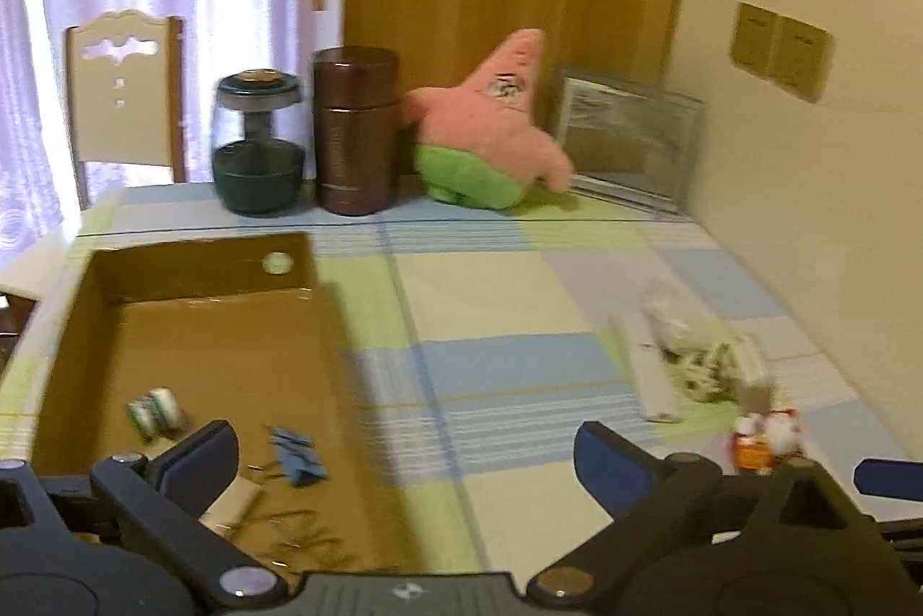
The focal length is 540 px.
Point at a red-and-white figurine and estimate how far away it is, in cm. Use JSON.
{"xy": [766, 437], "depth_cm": 35.2}
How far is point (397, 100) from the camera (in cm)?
61.3
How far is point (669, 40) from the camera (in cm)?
70.2
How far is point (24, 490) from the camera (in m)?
0.070
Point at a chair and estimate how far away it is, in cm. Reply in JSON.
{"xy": [126, 96], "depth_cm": 111.8}
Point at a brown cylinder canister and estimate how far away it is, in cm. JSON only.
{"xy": [355, 129], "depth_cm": 60.2}
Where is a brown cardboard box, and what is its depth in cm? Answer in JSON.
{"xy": [220, 277], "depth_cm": 49.4}
